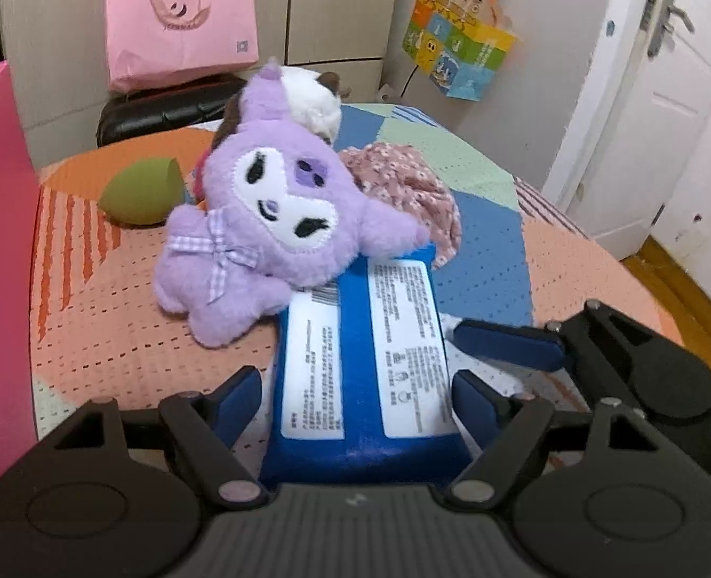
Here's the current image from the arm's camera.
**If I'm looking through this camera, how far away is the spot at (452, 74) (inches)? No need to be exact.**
30 in

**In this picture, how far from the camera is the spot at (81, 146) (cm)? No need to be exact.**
73 cm

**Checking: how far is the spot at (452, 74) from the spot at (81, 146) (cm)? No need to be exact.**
88 cm

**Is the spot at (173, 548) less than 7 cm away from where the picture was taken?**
yes

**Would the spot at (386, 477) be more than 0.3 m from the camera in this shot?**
no

